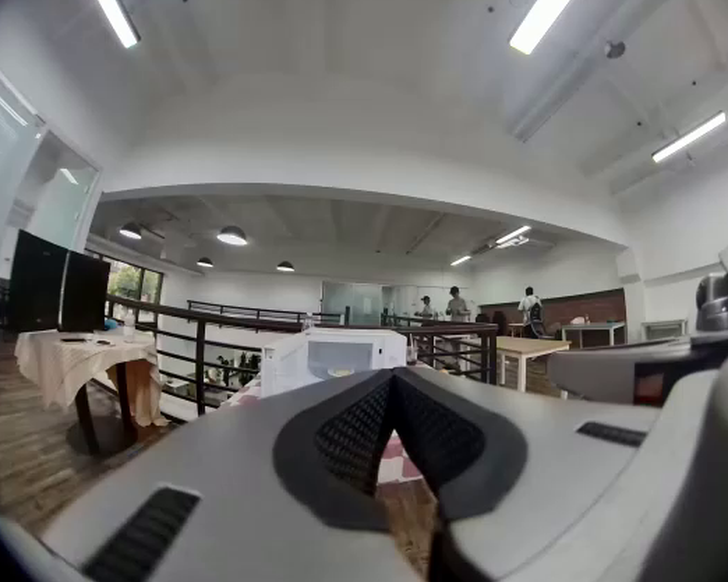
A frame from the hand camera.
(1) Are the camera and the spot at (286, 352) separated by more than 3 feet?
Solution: Nope
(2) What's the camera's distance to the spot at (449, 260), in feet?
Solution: 17.3 feet
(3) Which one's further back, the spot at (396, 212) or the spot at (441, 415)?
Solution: The spot at (396, 212)
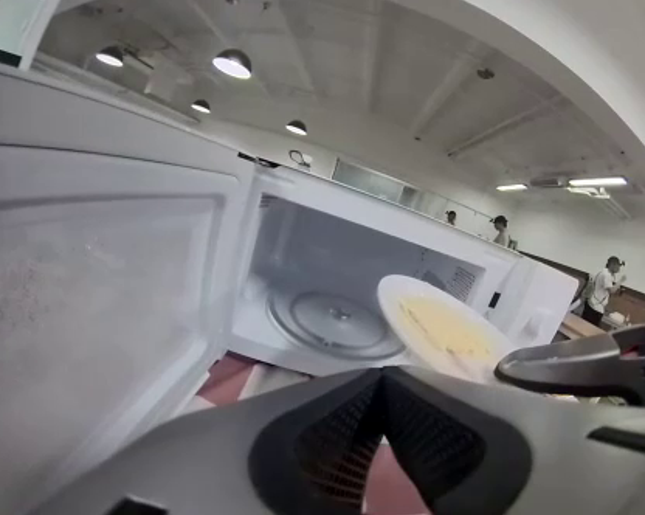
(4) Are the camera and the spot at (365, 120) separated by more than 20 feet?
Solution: Nope
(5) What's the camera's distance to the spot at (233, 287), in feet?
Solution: 0.9 feet
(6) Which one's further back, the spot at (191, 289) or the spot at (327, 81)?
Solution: The spot at (327, 81)
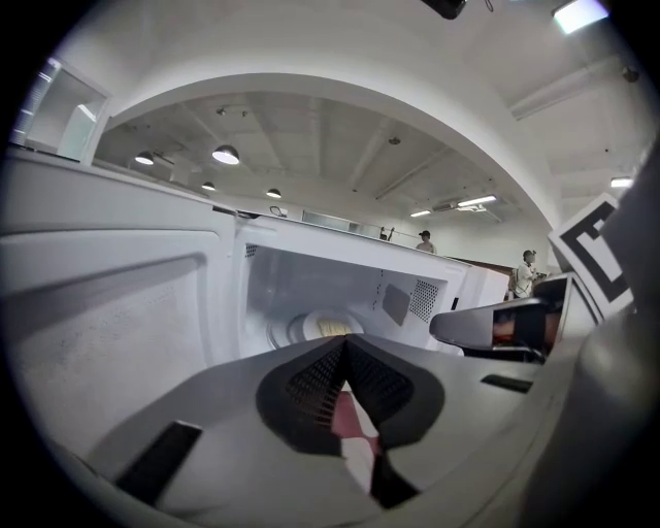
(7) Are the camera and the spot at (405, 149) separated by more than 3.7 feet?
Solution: Yep
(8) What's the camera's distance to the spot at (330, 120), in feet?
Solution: 6.3 feet
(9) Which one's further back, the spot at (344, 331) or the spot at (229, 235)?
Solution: The spot at (344, 331)
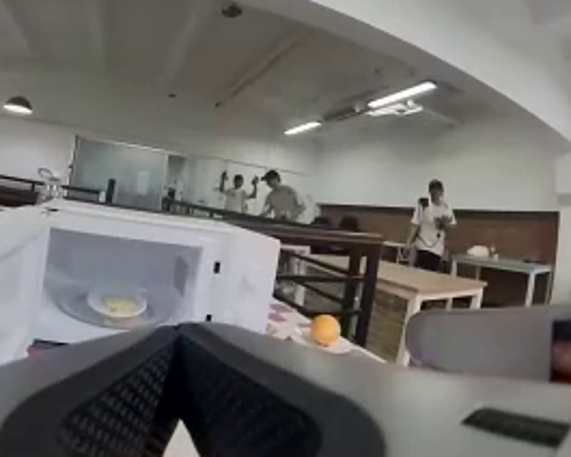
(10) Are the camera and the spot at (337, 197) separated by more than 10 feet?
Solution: Yep
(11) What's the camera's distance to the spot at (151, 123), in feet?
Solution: 12.9 feet
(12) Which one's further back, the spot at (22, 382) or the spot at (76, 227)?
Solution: The spot at (76, 227)
